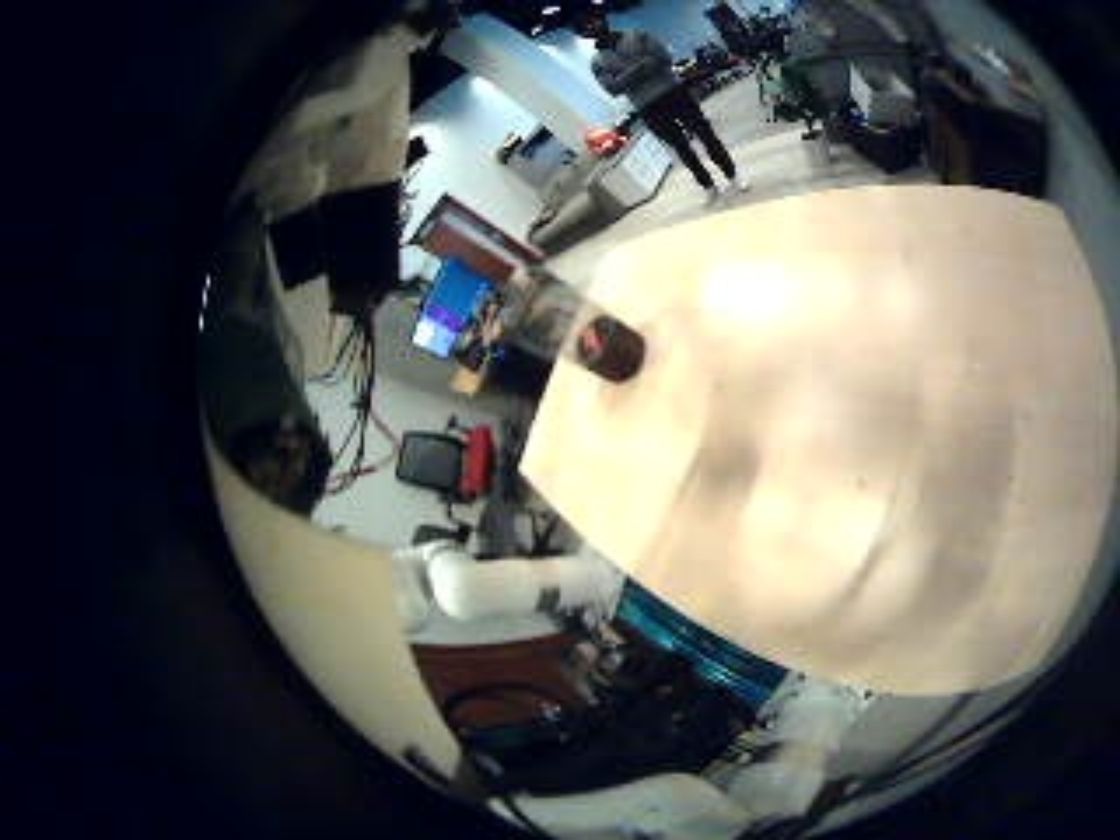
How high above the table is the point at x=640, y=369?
~0.0 inches
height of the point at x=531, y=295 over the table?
~9.6 inches
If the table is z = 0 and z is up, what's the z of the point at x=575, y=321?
~6.4 inches
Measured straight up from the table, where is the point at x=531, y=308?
~9.2 inches
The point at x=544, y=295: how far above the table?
~8.9 inches
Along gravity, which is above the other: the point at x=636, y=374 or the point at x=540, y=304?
the point at x=540, y=304
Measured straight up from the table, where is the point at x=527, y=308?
~9.4 inches
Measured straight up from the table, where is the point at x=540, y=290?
~9.2 inches
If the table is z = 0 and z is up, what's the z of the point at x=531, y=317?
~8.9 inches
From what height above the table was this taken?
~13.5 inches
